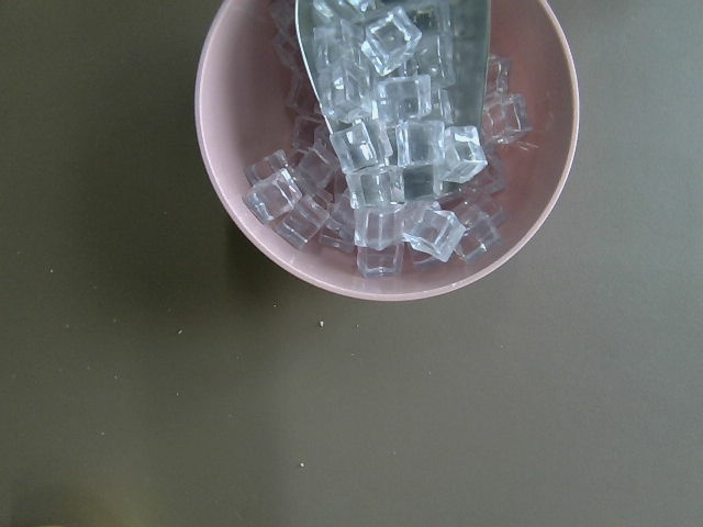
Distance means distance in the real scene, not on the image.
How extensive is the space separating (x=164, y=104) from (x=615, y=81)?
320mm

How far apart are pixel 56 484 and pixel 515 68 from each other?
0.408 meters

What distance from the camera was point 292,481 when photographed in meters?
0.355

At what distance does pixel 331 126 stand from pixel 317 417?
0.201 m

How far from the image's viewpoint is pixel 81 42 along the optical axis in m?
0.350

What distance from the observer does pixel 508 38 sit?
0.976ft

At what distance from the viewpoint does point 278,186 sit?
289 mm

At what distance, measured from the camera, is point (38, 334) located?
1.144 feet

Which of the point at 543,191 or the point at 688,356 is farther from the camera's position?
the point at 688,356

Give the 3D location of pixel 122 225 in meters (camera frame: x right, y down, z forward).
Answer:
(-0.159, -0.025, 0.351)

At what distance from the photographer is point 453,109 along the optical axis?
0.913ft

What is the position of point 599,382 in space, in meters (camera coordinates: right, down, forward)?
(0.176, 0.086, 0.362)

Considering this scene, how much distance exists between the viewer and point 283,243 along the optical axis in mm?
285

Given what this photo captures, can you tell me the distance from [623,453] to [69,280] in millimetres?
408

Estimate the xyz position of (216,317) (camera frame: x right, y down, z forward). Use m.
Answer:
(-0.095, 0.039, 0.353)

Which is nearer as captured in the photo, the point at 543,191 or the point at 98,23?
the point at 543,191

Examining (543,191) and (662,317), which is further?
(662,317)

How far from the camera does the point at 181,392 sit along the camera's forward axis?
0.352 metres

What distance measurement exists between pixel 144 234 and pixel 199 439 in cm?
14.8

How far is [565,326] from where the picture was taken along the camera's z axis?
1.187 feet

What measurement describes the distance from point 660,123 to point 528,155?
135mm
